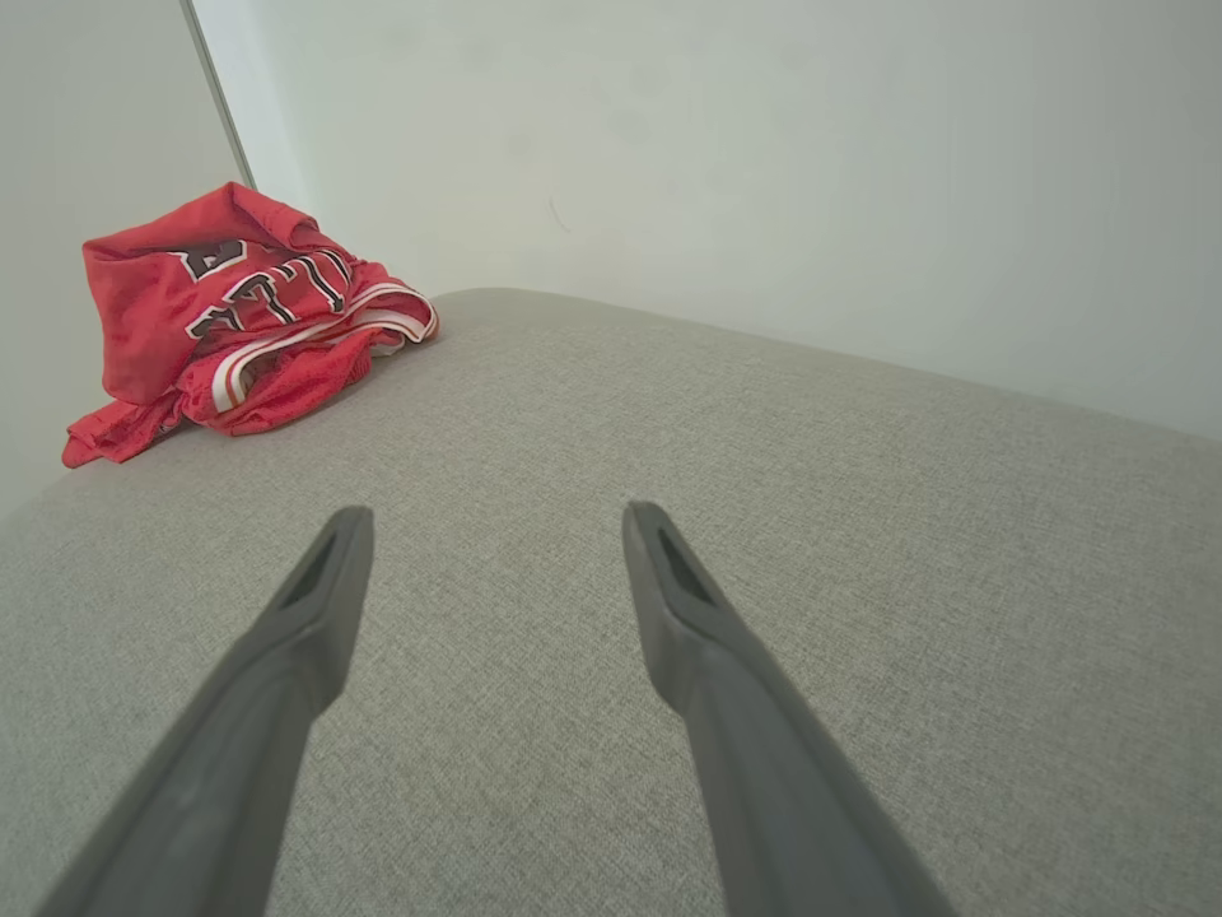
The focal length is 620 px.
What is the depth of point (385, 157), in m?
0.82
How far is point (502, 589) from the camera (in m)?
0.24
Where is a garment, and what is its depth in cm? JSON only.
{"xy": [250, 316], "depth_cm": 37.2}
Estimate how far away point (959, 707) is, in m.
0.17
